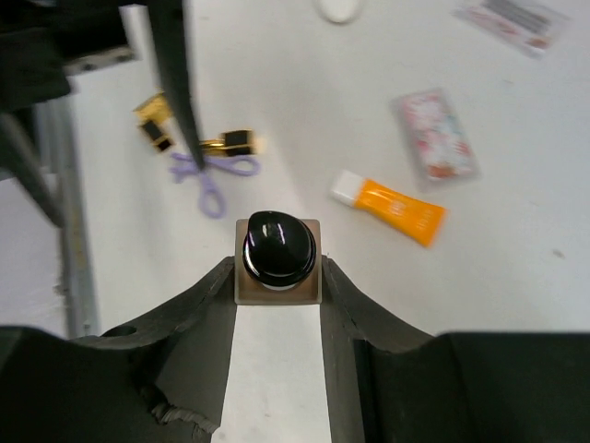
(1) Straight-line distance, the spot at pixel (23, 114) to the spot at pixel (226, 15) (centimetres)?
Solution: Looks like 30.5 centimeters.
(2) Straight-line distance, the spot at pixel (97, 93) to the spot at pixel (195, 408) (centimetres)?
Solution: Looks like 51.2 centimeters.
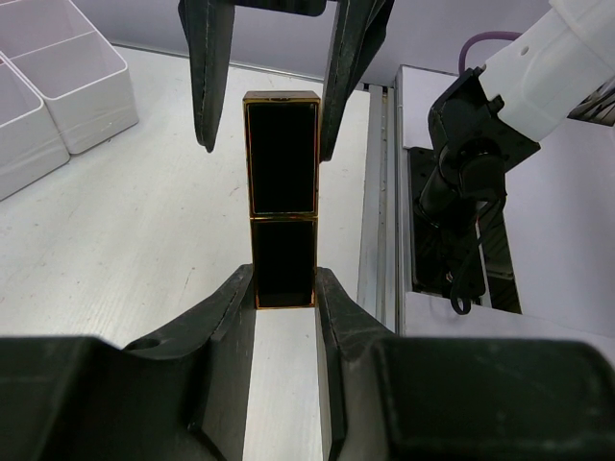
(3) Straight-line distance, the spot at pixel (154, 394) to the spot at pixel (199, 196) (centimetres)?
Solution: Looks like 36.6 centimeters.
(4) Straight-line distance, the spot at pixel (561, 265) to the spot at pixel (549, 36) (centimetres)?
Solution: Looks like 25.2 centimeters.
